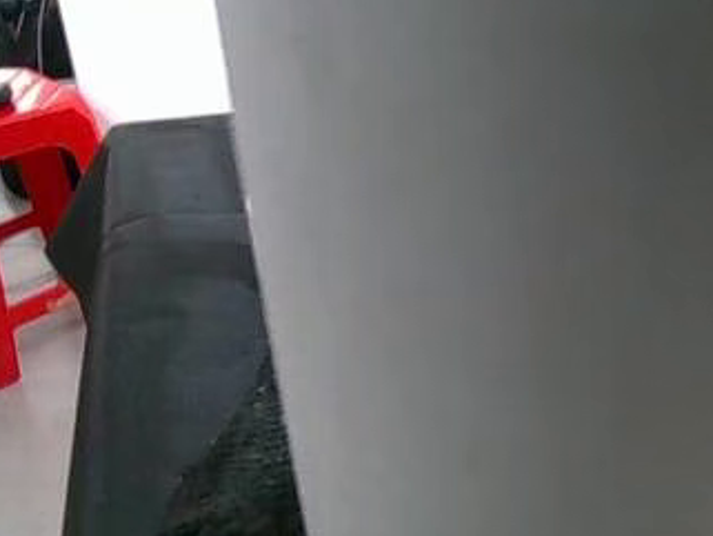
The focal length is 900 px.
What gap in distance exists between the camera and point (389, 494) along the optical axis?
0.181 feet

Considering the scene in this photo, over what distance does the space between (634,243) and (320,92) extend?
1.8 cm

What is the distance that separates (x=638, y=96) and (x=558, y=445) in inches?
0.78

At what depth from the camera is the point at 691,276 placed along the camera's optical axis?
0.042 meters

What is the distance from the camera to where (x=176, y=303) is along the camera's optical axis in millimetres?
389

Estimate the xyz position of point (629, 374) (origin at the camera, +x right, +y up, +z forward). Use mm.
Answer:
(14, -6, 45)

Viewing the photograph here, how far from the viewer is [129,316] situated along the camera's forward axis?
1.249ft

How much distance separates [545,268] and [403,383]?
0.038 ft

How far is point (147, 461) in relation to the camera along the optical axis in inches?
12.02

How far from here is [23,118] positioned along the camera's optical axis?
1217 millimetres

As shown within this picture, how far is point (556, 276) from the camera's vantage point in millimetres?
44

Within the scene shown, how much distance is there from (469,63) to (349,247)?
1.3cm

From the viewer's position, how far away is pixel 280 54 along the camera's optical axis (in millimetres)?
49

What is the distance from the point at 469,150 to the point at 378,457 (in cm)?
2.1

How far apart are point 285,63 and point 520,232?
0.016 metres

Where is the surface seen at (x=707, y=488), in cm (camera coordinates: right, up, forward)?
(1.9, -1.2, 4.8)

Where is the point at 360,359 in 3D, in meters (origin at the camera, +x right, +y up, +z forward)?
(0.000, -0.005, 0.053)

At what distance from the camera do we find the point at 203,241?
1.435ft
